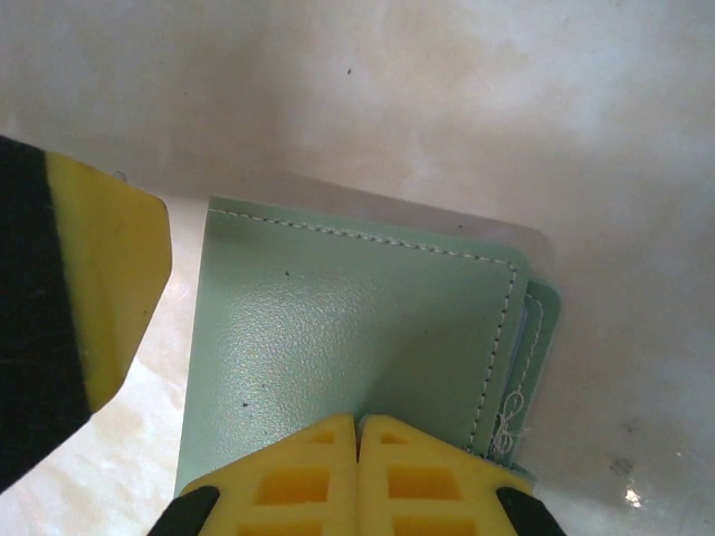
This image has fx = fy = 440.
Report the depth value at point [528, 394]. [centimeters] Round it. Depth: 9 centimeters.
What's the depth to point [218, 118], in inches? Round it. Its depth is about 4 inches.
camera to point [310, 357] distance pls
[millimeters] The camera is 98 millimeters from point [310, 357].
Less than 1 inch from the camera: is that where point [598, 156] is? No
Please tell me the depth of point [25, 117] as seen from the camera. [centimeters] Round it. Somewhere near 13 centimeters.
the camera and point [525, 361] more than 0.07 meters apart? Yes
